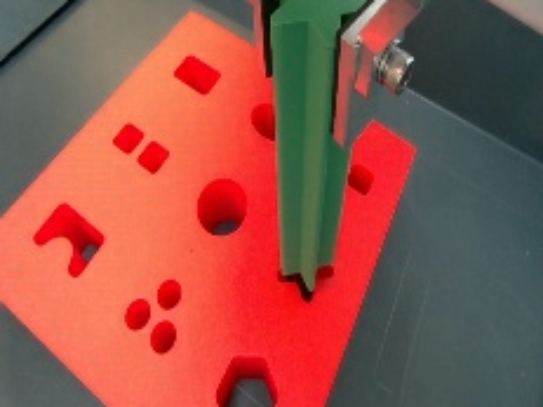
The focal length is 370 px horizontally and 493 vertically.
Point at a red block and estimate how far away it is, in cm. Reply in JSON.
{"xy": [142, 257], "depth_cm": 23.7}
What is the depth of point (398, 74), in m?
0.104
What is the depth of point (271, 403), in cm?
24.9
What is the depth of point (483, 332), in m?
0.285
